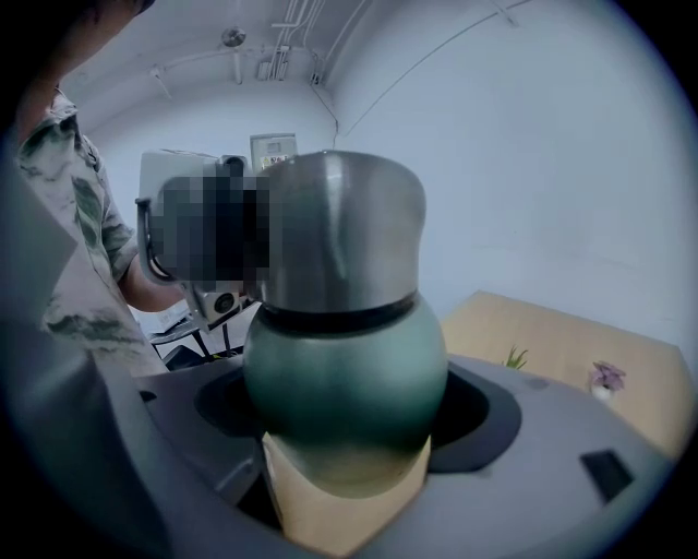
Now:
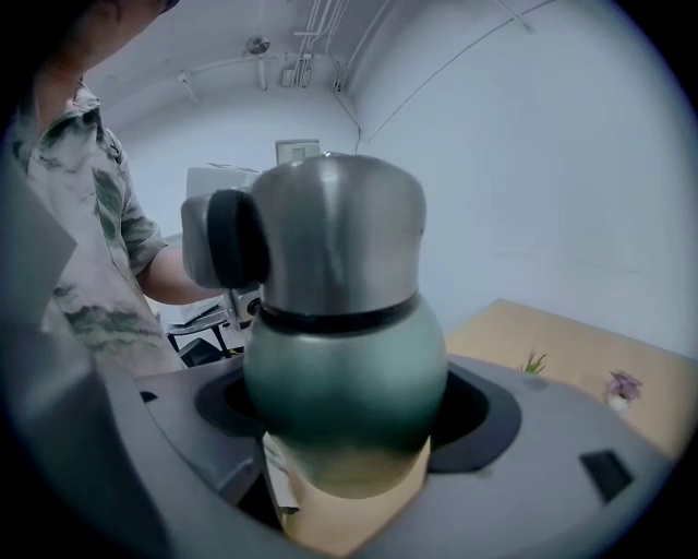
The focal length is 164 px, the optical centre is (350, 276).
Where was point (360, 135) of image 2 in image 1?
[337, 129]
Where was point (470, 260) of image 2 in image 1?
[449, 253]
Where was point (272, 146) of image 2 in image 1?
[247, 141]
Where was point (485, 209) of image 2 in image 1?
[464, 201]
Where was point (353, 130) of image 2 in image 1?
[331, 123]
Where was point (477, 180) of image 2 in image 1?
[455, 173]
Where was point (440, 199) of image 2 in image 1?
hidden
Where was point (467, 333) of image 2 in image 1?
[448, 327]
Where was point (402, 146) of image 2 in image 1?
[380, 139]
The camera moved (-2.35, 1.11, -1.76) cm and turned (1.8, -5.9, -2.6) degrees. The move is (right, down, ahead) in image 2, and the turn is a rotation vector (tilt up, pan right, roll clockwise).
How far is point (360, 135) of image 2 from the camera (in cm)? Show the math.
Match in image 1: (337, 129)
Lens distortion: too large to triangulate
Estimated depth ≈ 155.7 cm
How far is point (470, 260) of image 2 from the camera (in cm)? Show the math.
Match in image 1: (449, 253)
Lens distortion: too large to triangulate
Estimated depth ≈ 83.5 cm
